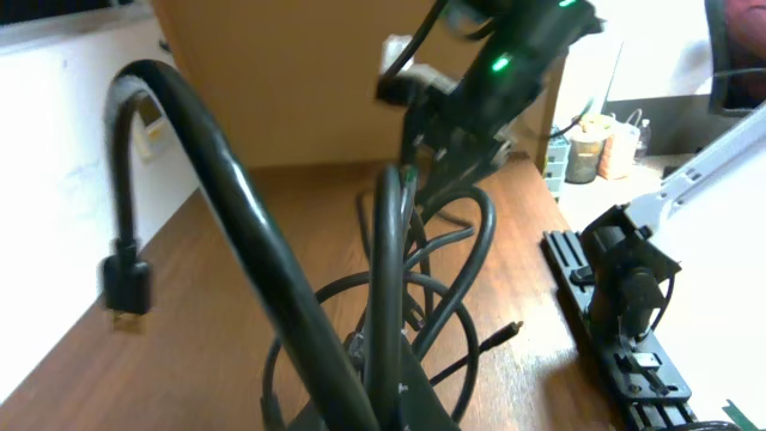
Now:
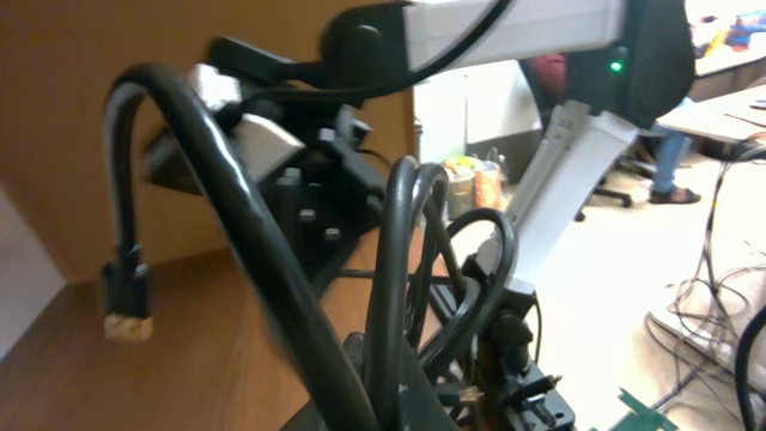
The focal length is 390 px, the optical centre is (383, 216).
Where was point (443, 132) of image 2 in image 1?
[582, 83]
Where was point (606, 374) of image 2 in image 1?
[712, 381]
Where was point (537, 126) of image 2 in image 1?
[705, 91]
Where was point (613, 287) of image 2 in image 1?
[750, 294]
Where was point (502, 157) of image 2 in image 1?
[646, 122]
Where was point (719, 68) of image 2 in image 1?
out of view
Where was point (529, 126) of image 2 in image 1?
[693, 90]
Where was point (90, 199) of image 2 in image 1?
[245, 96]
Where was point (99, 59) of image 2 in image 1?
out of view
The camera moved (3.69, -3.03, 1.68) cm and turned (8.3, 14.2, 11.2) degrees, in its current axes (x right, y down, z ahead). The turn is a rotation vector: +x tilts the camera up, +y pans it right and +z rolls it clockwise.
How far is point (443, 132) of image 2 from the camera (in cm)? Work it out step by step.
Match in image 1: (582, 83)
Lens distortion: small
With the camera's turn undone = (582, 83) rotated by (-8.3, -14.2, -11.2) degrees = (447, 128)
Disparity in x = 447 − 443 = 4 px, too small to triangulate
Estimated depth ≈ 261.2 cm
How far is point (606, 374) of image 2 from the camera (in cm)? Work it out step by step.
Match in image 1: (712, 381)
Lens distortion: small
With the camera's turn undone = (712, 381) rotated by (-8.3, -14.2, -11.2) degrees = (612, 365)
Disparity in y = 365 − 374 = -9 px, too small to triangulate
Estimated depth ≈ 147.1 cm
